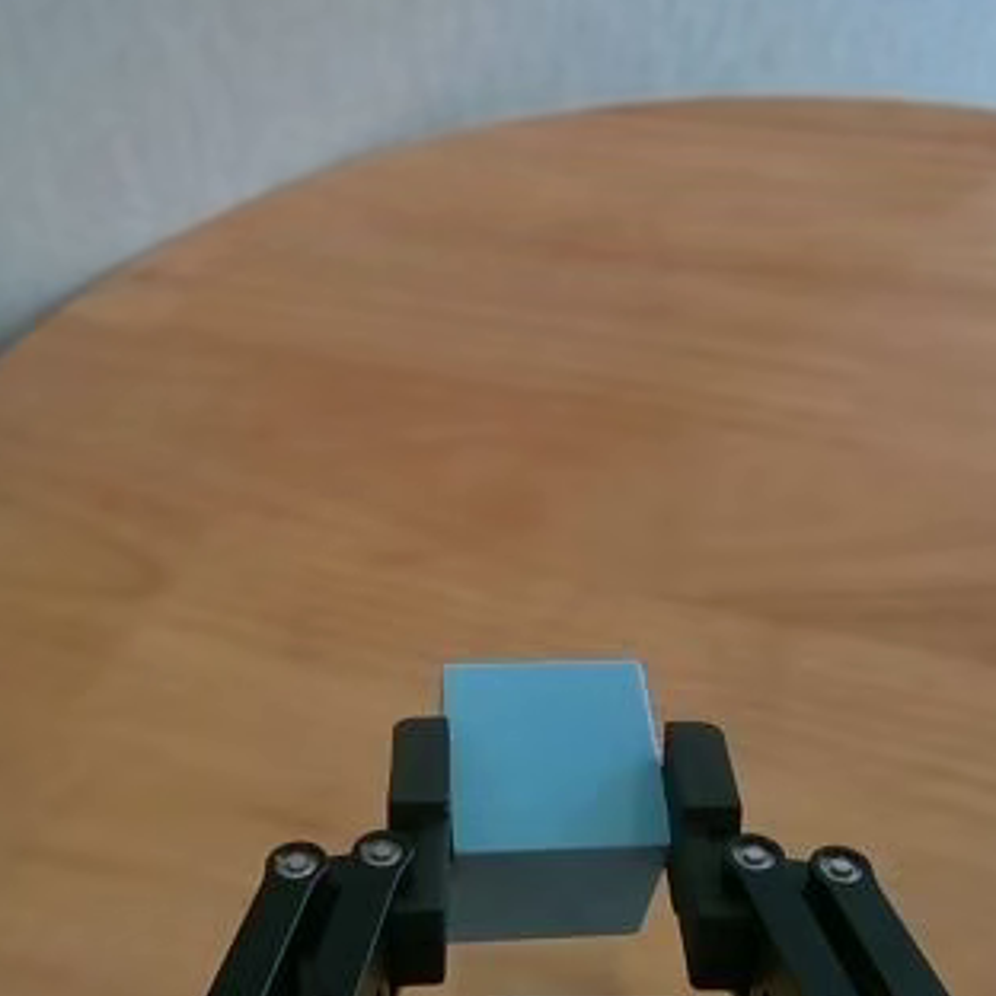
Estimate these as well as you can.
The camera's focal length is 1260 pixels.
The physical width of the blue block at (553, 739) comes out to 2.9 cm.
